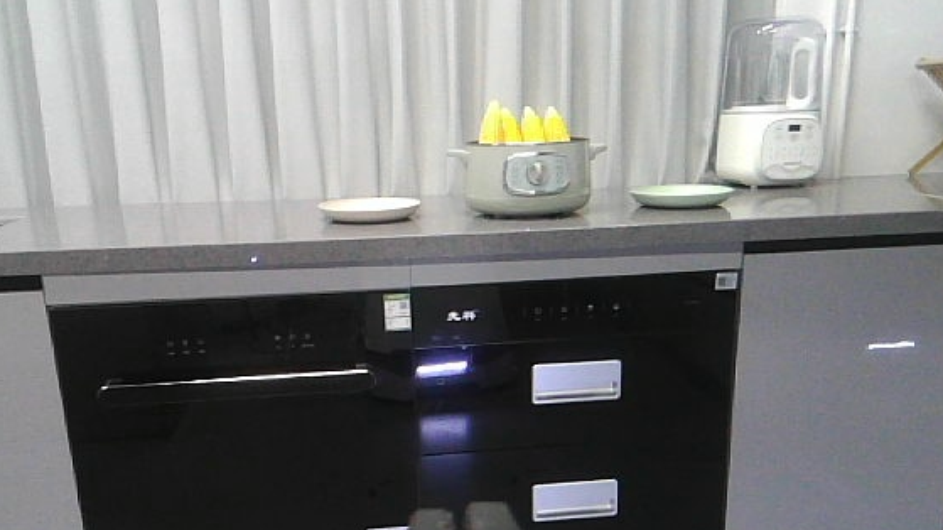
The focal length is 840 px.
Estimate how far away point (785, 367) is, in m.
1.553
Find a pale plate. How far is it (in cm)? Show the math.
Position in the image: (368, 210)
Opposite edges: (321, 210), (417, 210)
Size in the image = 417 - 321 = 96 px
Real size ≈ 17.6 cm
Depth = focal length × real size / size in the image = 840 × 17.6 / 96 = 154.0 cm
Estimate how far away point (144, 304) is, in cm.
137.0
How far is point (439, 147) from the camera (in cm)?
196.4
